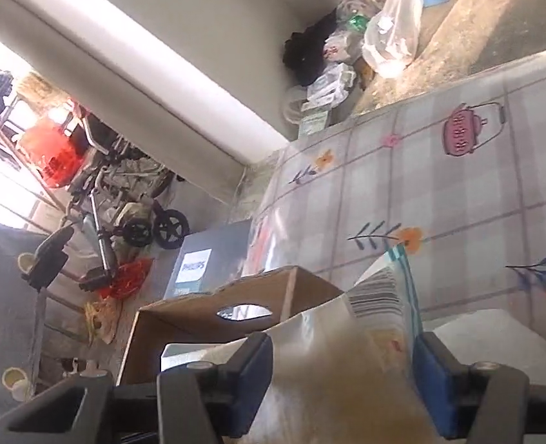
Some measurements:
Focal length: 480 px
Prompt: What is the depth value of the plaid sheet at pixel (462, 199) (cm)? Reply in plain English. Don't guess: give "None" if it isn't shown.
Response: In this image, the depth of the plaid sheet at pixel (462, 199) is roughly 46.3 centimetres.

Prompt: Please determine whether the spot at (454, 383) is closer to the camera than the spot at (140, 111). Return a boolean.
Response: True

